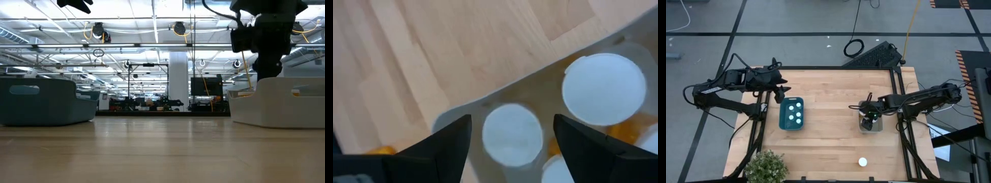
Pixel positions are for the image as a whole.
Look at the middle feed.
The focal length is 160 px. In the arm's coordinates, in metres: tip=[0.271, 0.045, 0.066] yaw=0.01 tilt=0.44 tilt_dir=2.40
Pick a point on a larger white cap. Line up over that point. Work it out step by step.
Larger white cap: pixel (603, 89)
Where the gripper would land: (515, 117)
Gap right in the image ~ 0.055 m
Gap up in the image ~ 0.021 m
Image right, in the arm's axes = (cos(yaw), sin(yaw)) = (cos(0.01), sin(0.01)) = (1.000, 0.010)
Image up, in the arm's axes = (-sin(yaw), cos(yaw)) = (-0.010, 1.000)
Move = gap right * image right + gap up * image up = 0.055 * (1.000, 0.010) + 0.021 * (-0.010, 1.000) = (0.055, 0.022) m
Goal = tip + move = (0.271, 0.045) + (0.055, 0.022) = (0.326, 0.067) m
Length of the move = sqrt(0.055**2 + 0.022**2) = 0.059 m
Already lined up (within 0.02 m)? 0.059 >= 0.02, so no
